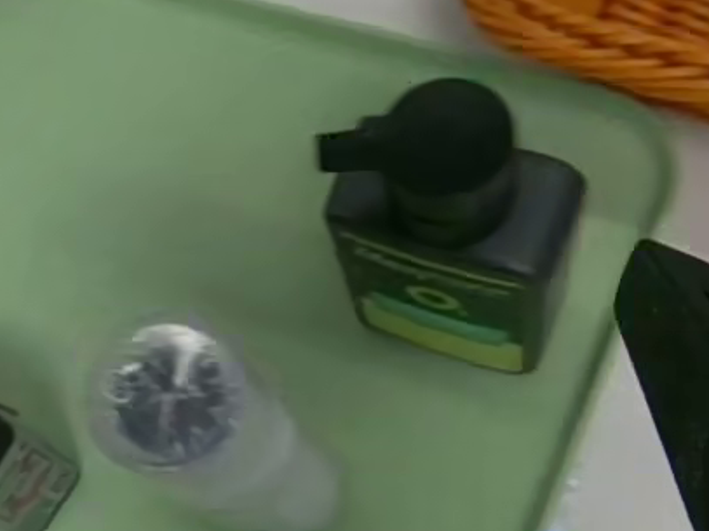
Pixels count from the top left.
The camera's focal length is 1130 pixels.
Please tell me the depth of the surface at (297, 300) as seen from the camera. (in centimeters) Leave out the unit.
41.7
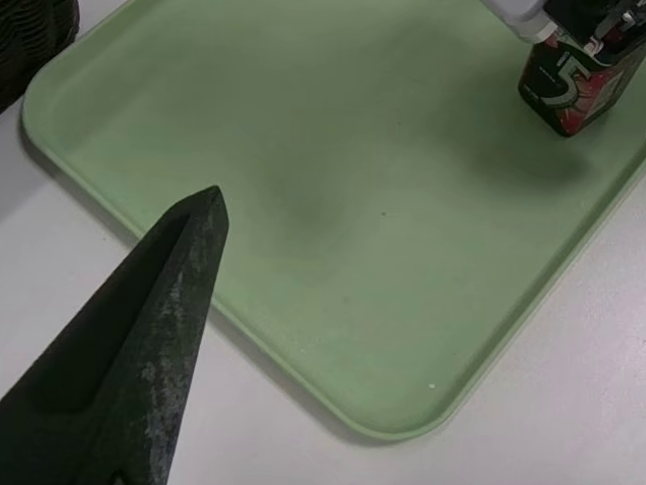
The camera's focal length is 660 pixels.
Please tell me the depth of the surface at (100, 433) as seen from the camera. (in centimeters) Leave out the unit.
7.6
